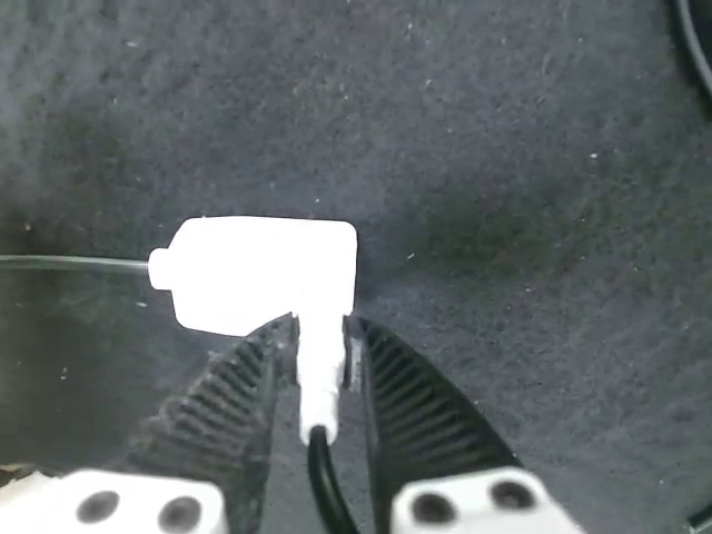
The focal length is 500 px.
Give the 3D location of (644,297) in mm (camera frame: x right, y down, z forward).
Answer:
(86, 11, 147)

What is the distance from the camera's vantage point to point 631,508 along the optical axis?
204 mm

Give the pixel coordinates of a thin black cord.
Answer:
[324, 480]

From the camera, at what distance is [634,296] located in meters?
0.147

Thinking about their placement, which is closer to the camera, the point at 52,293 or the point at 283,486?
the point at 52,293

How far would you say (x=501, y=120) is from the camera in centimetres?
12.0

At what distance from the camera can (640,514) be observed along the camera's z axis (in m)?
0.206

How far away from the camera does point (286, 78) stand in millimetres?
116

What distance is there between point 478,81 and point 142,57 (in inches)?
3.01

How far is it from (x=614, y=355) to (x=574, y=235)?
4.9cm

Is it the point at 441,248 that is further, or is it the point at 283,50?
the point at 441,248

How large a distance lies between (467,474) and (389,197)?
0.073m

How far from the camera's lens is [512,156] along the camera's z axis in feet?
0.411

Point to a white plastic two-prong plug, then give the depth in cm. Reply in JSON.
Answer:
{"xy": [261, 273], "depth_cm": 13.1}

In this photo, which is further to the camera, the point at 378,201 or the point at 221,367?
the point at 378,201

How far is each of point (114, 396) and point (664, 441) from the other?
0.198 metres

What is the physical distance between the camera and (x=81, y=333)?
0.165 meters

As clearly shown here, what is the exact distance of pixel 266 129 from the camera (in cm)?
12.3

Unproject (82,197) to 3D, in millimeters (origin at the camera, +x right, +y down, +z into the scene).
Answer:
(-71, -16, 136)
